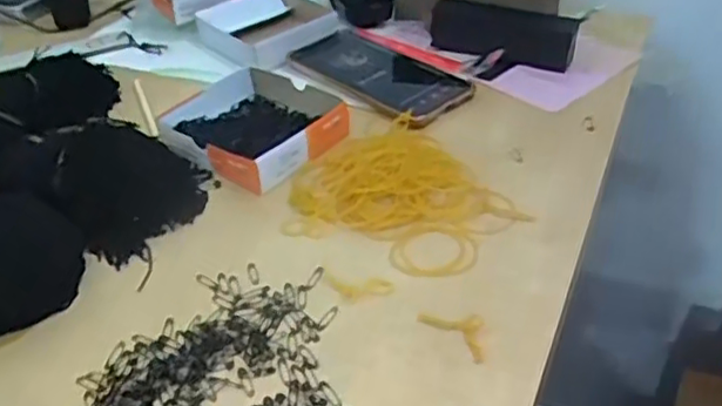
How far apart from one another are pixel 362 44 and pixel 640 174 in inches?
13.34

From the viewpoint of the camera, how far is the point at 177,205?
0.499 metres

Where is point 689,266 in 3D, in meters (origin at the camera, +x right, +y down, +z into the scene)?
(0.418, 0.081, 0.900)

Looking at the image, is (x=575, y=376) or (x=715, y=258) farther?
(x=575, y=376)

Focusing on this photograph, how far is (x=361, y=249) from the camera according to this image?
460mm

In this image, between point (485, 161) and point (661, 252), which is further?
point (661, 252)

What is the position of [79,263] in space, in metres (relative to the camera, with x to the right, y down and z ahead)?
(-0.176, 0.038, 0.455)

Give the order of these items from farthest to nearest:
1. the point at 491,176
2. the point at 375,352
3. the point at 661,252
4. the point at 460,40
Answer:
the point at 661,252 > the point at 460,40 > the point at 491,176 > the point at 375,352

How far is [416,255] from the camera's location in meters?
0.441

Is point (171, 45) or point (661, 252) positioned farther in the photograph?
point (661, 252)

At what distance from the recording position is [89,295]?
1.444 feet

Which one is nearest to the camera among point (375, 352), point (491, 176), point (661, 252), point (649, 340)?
point (375, 352)

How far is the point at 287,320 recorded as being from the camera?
0.406 meters

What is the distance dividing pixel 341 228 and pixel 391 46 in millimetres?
268

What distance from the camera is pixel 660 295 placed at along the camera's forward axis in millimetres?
939

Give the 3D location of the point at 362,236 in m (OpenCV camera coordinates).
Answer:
(0.001, 0.022, 0.467)

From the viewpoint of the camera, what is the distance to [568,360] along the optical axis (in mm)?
1042

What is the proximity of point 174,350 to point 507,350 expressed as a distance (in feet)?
0.588

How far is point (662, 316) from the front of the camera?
96.6 cm

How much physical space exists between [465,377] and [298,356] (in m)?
0.089

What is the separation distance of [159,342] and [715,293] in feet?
2.562

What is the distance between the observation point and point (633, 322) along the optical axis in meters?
0.980

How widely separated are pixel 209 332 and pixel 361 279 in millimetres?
92
